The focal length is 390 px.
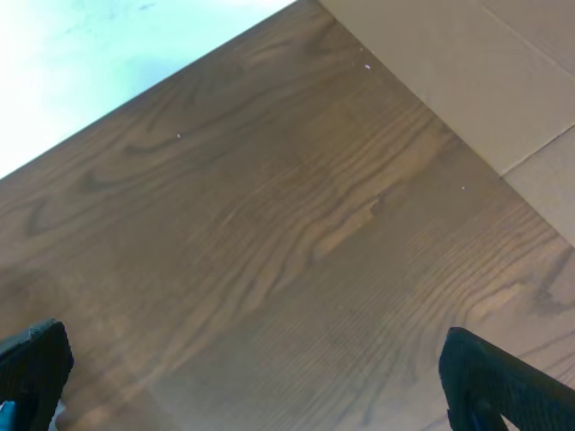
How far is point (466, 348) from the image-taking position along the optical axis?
0.281 ft

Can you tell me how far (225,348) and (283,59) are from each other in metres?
0.431

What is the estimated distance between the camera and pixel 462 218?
537mm

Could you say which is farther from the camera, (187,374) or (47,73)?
(47,73)

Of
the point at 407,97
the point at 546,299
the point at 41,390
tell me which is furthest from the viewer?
the point at 407,97

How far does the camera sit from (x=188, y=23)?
1.888ft

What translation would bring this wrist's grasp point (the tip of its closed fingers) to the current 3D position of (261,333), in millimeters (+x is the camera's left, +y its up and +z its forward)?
(23, -109, 378)

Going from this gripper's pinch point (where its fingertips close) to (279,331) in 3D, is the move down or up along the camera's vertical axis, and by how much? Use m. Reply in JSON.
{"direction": "down", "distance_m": 0.106}

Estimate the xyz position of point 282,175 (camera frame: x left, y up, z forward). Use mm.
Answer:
(9, 55, 540)

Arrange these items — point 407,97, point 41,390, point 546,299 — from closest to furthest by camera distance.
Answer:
point 41,390 < point 546,299 < point 407,97

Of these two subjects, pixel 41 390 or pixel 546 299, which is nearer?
pixel 41 390

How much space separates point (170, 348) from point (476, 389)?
1.426ft

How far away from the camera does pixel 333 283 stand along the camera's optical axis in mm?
498

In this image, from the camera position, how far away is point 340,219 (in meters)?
0.525

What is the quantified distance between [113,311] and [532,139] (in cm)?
61.3

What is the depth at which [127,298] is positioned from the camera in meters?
0.472

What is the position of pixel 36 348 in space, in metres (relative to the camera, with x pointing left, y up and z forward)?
(0.056, -0.030, 0.081)

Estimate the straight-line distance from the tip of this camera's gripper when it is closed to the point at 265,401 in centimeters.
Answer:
39.9

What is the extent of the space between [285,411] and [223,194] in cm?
27.9

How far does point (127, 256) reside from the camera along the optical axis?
489mm

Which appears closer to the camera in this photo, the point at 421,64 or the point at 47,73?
the point at 47,73

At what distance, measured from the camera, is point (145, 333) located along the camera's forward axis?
46.1 cm

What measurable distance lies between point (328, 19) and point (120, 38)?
32.7 cm

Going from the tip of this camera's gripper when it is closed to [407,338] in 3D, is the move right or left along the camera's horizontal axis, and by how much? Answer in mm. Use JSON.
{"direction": "right", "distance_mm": 153}

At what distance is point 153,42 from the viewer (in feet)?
1.848

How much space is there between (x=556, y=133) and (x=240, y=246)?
47.2 cm

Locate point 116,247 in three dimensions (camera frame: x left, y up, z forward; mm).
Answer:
(225, -42, 492)
